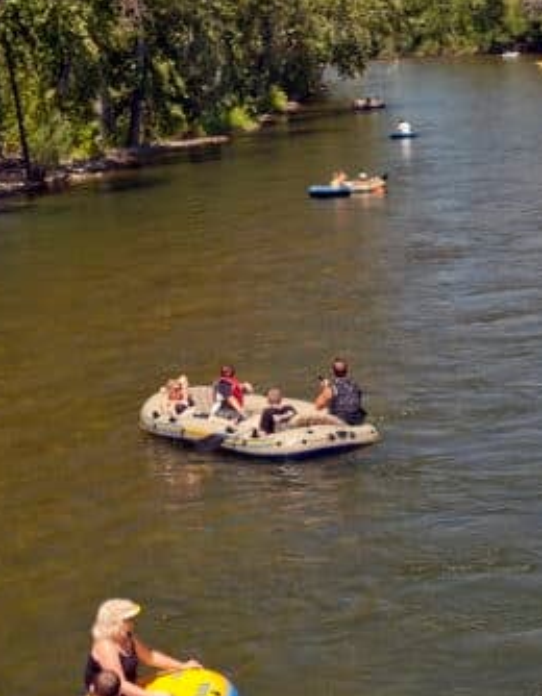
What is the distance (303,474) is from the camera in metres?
22.3

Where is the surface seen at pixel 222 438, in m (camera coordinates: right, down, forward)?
(-0.77, 1.42, 23.47)

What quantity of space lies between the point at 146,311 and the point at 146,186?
912 inches

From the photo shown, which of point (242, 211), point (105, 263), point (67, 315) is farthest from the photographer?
point (242, 211)

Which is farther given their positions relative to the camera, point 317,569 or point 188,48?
point 188,48

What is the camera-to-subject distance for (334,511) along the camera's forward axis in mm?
20685

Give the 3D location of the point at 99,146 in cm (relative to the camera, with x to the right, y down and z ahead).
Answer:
(-751, -878, 6600)

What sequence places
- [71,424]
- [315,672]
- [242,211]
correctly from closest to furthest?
[315,672] → [71,424] → [242,211]

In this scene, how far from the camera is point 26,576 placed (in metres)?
19.1

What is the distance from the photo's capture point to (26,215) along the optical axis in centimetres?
5192

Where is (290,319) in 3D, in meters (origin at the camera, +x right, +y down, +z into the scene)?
(0.44, -0.62, 33.28)

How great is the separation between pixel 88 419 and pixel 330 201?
25975 millimetres

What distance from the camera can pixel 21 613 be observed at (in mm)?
17944

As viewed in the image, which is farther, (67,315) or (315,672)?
(67,315)

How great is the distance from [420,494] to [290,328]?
1181 centimetres

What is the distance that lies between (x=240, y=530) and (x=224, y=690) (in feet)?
19.2

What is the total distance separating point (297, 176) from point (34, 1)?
11.8 metres

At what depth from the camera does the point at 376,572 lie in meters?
18.4

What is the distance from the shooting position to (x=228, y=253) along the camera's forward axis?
139ft

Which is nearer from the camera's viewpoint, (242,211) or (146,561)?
(146,561)

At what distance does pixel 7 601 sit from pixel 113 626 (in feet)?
15.1

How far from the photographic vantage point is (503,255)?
128ft

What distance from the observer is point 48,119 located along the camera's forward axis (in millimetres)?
63765
